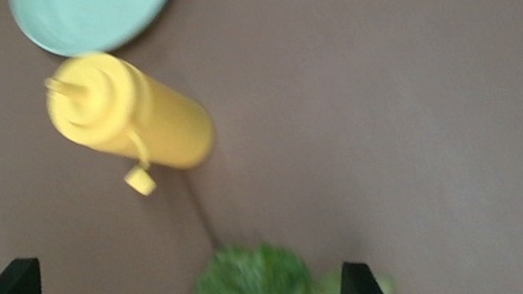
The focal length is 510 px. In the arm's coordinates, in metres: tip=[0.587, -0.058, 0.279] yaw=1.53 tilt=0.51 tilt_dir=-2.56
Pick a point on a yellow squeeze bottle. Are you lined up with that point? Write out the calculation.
Yellow squeeze bottle: at (107, 106)
Spot straight below the gripper: (320, 253)
Gap right in the picture ≈ -0.102 m
Gap up in the picture ≈ 0.091 m
Picture right, in the arm's axes = (cos(yaw), sin(yaw)) = (cos(1.53), sin(1.53)) = (0.041, 0.999)
Picture up, in the arm's axes = (-sin(yaw), cos(yaw)) = (-0.999, 0.041)
Move = gap right · picture right + gap up · picture up = -0.102 · (0.041, 0.999) + 0.091 · (-0.999, 0.041) = (-0.095, -0.098) m
Target = tip + move = (0.587, -0.058) + (-0.095, -0.098) = (0.492, -0.156) m
Length of the move = √((-0.095)² + (-0.098)²) = 0.136 m
Lined up (within 0.02 m)? 0.136 ≥ 0.02, so no
